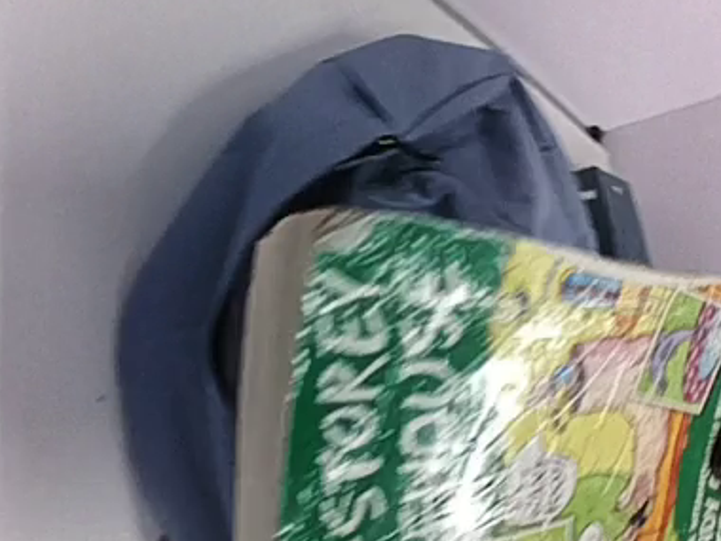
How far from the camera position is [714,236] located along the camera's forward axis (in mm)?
822

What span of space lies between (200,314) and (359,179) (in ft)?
0.38

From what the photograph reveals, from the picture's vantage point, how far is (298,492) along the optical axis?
0.472 feet

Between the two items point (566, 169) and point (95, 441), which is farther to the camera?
point (566, 169)

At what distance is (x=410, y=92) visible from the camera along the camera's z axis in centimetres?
38.3

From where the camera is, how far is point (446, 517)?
0.16 metres

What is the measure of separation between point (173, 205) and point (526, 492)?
0.21 m

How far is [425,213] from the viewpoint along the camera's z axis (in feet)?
1.14

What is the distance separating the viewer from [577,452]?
0.18 m

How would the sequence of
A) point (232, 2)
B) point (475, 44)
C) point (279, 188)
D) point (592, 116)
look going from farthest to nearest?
point (592, 116)
point (475, 44)
point (232, 2)
point (279, 188)

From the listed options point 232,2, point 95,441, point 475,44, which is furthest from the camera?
point 475,44

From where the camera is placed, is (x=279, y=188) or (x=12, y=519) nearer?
(x=12, y=519)

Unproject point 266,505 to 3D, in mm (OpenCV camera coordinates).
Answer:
(-22, 56, 145)

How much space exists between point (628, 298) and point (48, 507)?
0.22 metres

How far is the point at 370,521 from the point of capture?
0.496 feet

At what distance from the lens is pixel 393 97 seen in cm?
36.7

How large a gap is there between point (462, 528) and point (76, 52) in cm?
26.1

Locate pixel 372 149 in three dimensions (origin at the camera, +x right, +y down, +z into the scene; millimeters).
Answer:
(7, -65, 341)

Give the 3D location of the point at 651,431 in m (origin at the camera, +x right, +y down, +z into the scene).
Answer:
(0.094, 0.051, 0.189)

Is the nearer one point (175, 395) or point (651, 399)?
point (651, 399)

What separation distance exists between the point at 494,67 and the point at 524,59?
343mm

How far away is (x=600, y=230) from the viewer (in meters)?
0.72

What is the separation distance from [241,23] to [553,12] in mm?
437
